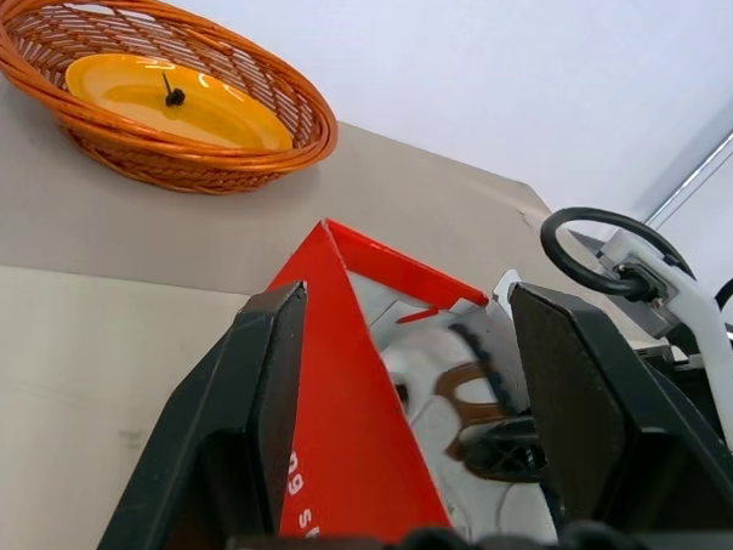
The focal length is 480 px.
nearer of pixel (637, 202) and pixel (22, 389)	pixel (22, 389)
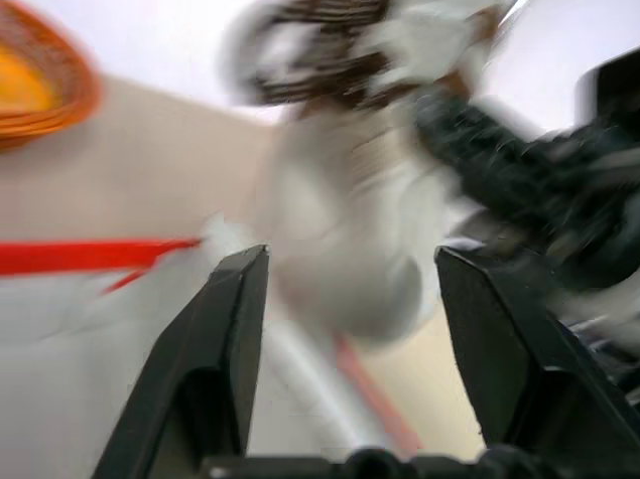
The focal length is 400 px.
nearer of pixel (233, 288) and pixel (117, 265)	pixel (233, 288)
